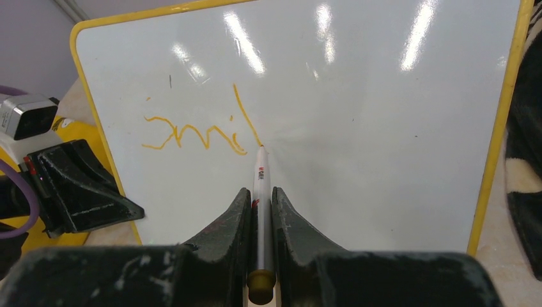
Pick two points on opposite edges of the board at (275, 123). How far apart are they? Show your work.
Real span ≈ 34.6 cm
Edge pixels: (97, 121), (503, 126)
Span in the image = √((503 − 97)² + (126 − 121)²) = 406 px
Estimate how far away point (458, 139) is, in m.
0.19
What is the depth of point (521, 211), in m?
0.30
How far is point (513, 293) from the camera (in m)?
0.27
